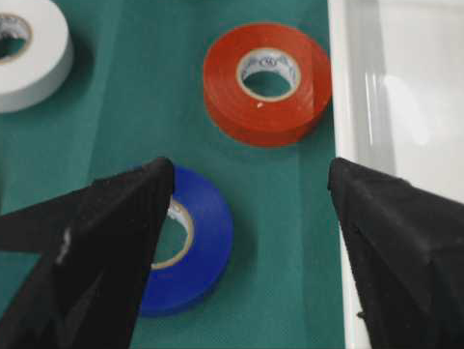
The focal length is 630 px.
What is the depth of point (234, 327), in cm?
30.4
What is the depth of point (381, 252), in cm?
11.1
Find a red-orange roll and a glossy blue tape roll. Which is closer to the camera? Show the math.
Red-orange roll: at (258, 120), depth ≈ 33.9 cm
Glossy blue tape roll: at (180, 281), depth ≈ 29.5 cm
Compare the depths: 29.5 < 33.9
Answer: glossy blue tape roll
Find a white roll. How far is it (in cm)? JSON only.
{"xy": [11, 83], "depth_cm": 33.9}
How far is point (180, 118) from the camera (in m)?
0.359
